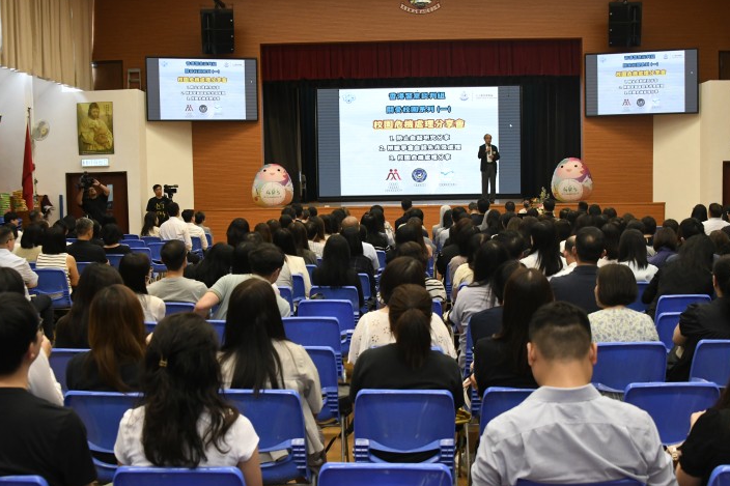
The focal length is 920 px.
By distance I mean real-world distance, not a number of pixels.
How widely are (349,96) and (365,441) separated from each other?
48.7ft

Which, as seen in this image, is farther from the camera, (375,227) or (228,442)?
(375,227)

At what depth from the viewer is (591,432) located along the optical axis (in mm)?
2496

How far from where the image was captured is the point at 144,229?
12.6m

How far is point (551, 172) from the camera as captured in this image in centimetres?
1828

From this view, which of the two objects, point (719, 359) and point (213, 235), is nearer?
point (719, 359)

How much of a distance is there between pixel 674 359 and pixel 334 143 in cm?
1350

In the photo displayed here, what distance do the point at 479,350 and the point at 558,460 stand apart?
1.46 m

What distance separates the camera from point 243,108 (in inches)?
676

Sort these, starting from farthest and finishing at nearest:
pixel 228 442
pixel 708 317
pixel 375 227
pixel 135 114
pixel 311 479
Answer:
pixel 135 114
pixel 375 227
pixel 708 317
pixel 311 479
pixel 228 442

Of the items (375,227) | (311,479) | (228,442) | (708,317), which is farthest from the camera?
(375,227)

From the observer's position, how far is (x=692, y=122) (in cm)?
1684

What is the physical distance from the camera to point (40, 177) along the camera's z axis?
17110 mm

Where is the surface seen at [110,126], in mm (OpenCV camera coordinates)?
(-4644, -2118, 16997)

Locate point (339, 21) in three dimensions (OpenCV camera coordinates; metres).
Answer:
(-0.47, -4.15, 17.33)

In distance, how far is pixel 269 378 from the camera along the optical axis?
144 inches

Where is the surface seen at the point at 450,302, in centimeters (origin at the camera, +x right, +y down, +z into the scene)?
(73, 51, 788)

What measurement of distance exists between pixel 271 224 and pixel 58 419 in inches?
256

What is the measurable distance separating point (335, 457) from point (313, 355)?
0.98 meters

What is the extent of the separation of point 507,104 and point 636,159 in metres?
2.66

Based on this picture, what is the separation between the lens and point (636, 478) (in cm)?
251

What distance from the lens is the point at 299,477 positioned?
3662mm

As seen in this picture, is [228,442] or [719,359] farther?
[719,359]
